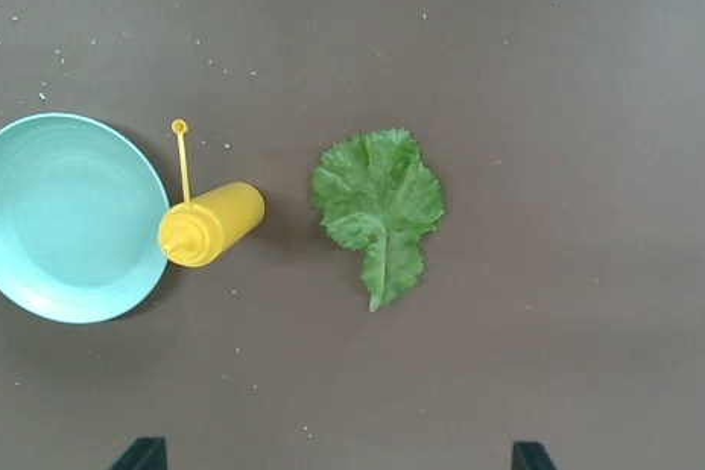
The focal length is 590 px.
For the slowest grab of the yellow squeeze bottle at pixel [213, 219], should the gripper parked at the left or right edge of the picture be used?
right
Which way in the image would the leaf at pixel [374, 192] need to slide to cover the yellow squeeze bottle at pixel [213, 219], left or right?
left
